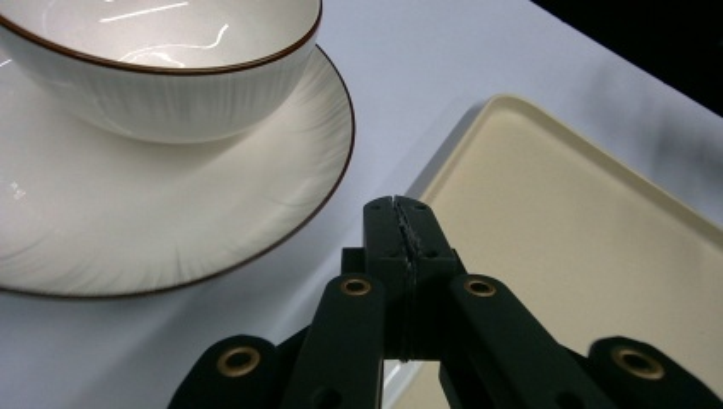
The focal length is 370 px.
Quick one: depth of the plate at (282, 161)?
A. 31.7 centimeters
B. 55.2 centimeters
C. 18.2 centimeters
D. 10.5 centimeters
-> C.
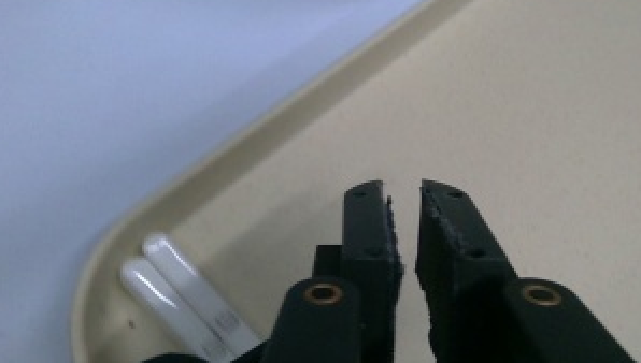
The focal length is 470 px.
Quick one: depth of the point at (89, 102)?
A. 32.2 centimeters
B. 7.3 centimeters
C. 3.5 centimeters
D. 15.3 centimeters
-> D.
